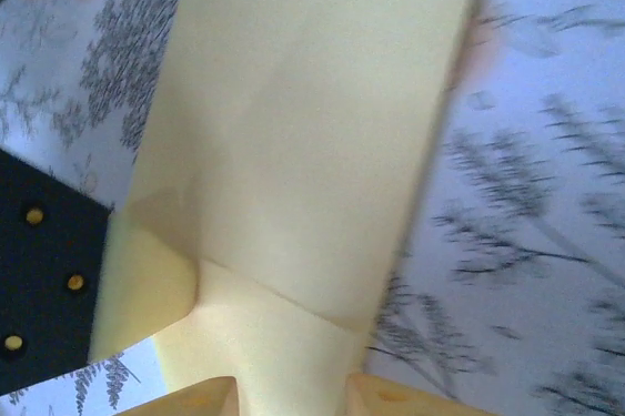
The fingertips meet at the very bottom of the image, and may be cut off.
Prompt: Which horizontal and vertical shift centers the end effector on the pale yellow paper sheet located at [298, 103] in centimetres? Say it as you would aloud.
Response: Zero centimetres right, five centimetres up

Prompt: Would moving the gripper 7 centimetres in its pointing direction leave it still before the pale yellow paper sheet? (Y/N)
Response: N

